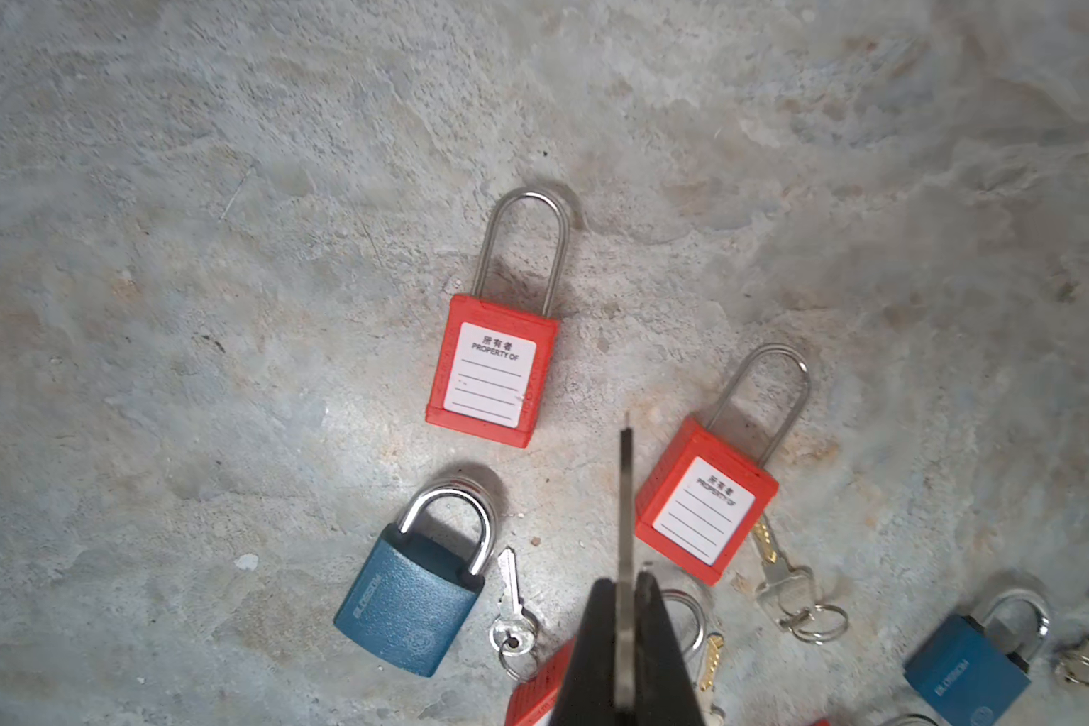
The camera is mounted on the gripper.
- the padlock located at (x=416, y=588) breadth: 4.3 centimetres
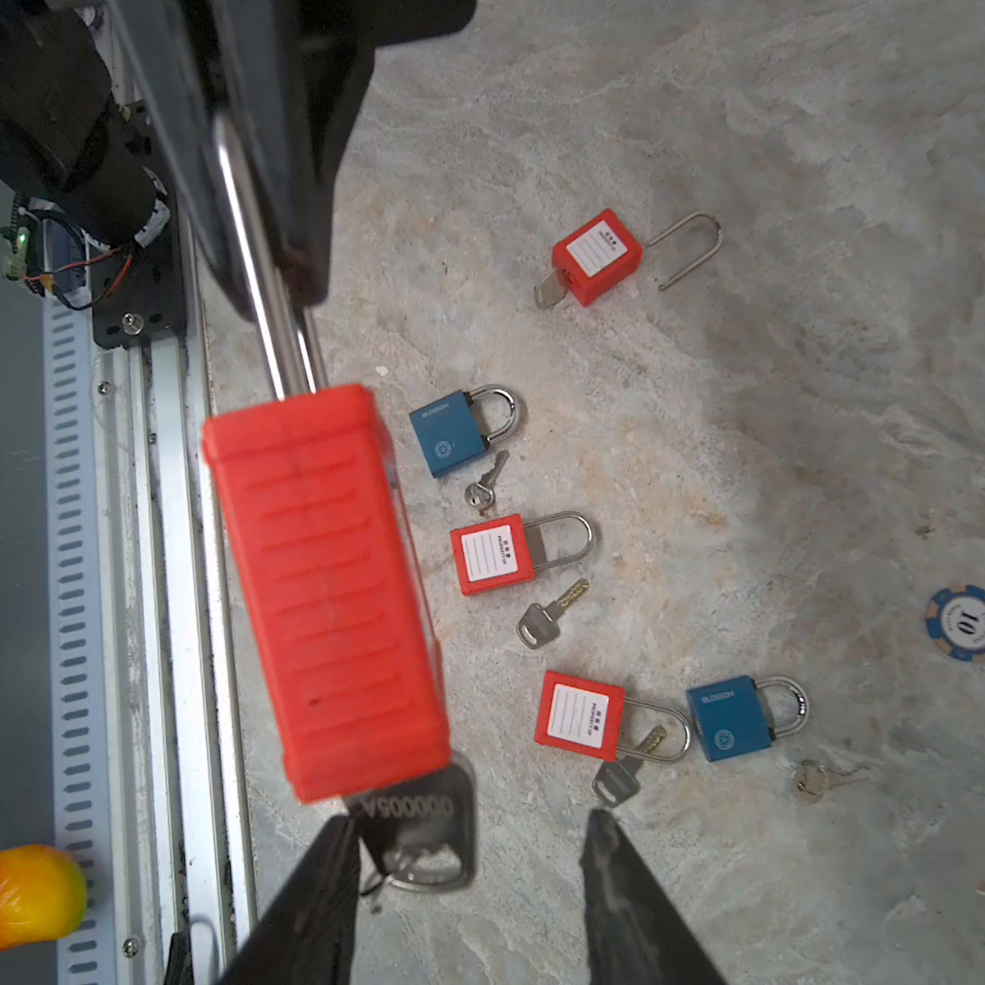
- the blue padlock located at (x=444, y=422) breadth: 4.3 centimetres
